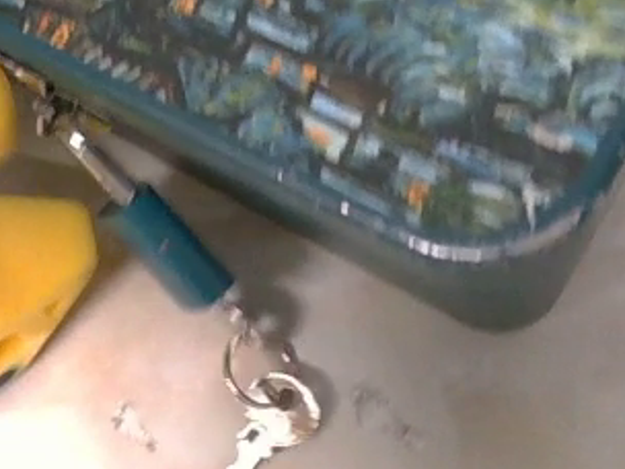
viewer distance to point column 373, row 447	15.4 cm
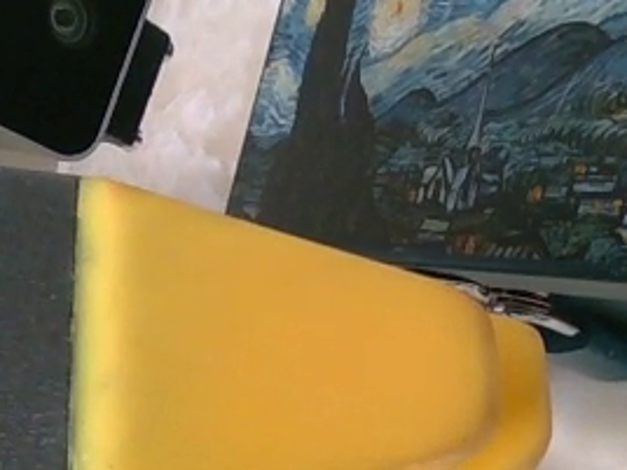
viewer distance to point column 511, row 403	9.4 cm
